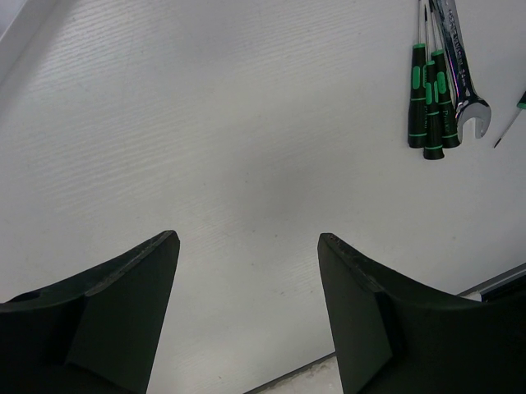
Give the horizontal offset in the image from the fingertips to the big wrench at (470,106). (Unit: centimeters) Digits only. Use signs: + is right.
22.3
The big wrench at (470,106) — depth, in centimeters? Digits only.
33.0
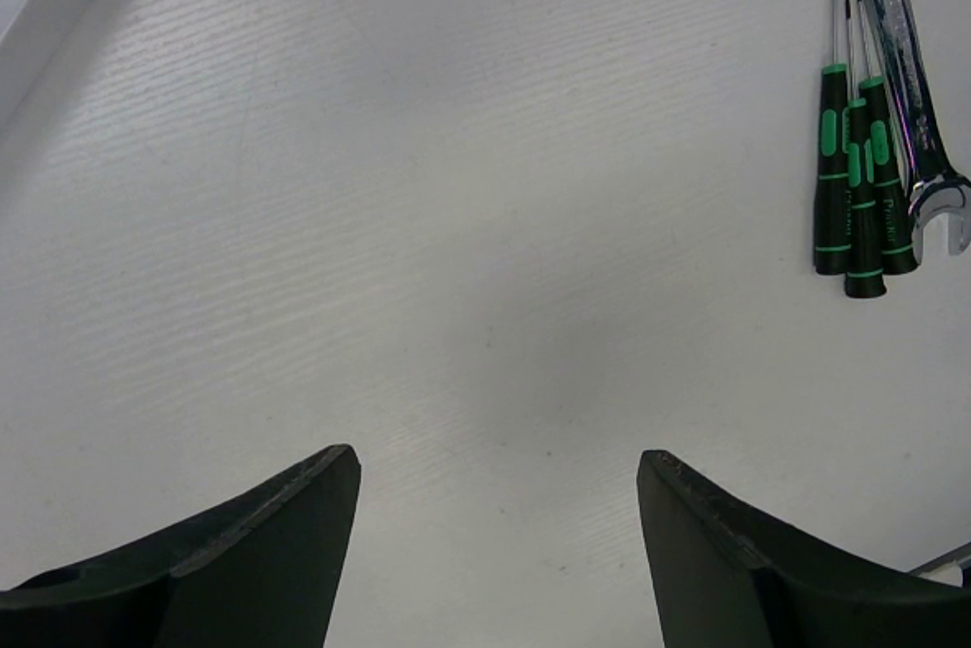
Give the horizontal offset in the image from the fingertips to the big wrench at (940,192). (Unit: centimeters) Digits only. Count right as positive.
22.2
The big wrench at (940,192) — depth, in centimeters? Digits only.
33.1
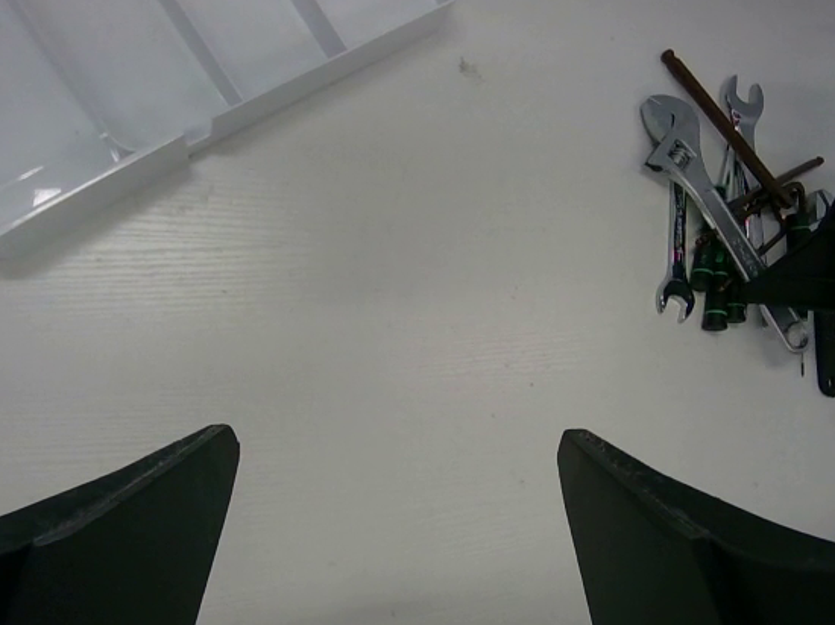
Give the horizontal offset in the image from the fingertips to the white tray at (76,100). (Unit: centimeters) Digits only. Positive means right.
-20.6
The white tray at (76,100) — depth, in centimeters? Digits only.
36.0
